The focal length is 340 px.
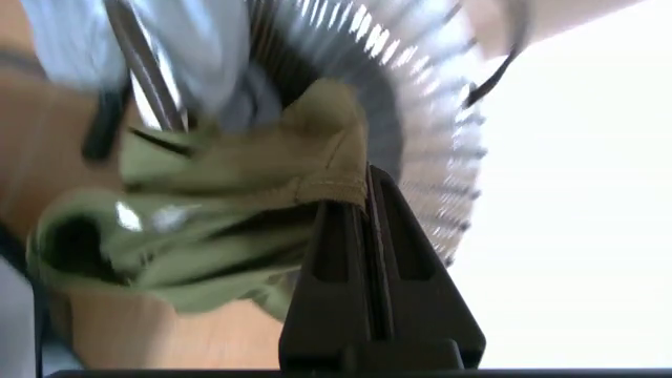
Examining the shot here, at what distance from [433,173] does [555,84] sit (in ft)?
1.406

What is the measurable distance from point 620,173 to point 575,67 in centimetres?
22.2

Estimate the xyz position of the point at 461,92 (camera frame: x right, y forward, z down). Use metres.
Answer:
(0.151, 0.406, -0.116)

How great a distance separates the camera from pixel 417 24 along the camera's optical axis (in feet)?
1.337

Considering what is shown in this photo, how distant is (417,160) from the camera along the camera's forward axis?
47.5cm

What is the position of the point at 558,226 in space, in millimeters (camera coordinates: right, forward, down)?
(417, 635, 67)

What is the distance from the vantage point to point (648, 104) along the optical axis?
0.555m

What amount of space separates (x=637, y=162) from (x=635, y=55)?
183mm

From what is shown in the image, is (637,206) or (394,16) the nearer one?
(394,16)

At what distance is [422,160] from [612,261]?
0.380m

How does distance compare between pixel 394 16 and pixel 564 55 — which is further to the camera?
pixel 564 55

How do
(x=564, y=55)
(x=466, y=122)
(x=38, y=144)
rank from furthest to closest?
1. (x=564, y=55)
2. (x=38, y=144)
3. (x=466, y=122)

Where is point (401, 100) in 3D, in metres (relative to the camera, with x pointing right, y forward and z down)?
(0.092, 0.470, -0.123)

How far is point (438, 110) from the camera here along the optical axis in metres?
0.436

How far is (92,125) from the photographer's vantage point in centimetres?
55.2

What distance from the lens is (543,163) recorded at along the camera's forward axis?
2.225 feet

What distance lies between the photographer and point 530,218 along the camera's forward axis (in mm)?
668

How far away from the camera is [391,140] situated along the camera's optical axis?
1.649 ft

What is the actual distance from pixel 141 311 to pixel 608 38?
37.19 inches

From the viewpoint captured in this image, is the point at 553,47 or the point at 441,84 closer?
the point at 441,84

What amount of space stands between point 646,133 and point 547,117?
16.6 centimetres

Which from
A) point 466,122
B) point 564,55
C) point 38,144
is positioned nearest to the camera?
point 466,122

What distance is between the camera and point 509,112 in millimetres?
735
